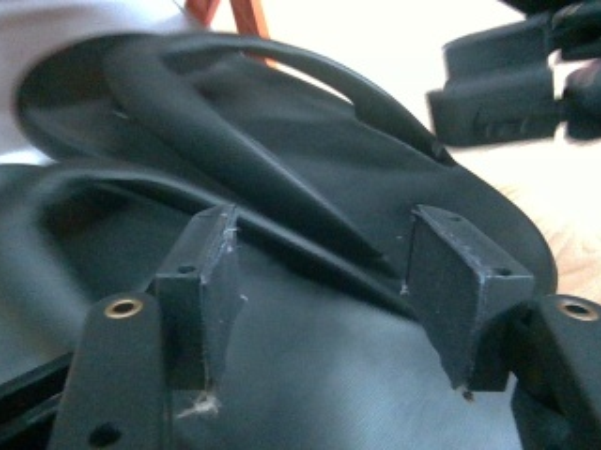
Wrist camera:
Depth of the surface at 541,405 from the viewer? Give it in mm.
63mm
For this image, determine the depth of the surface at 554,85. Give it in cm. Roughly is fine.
13cm
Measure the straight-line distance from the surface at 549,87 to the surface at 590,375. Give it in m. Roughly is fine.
0.11m
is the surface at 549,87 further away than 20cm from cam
no
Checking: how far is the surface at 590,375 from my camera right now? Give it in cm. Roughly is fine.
5cm
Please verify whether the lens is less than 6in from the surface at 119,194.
no
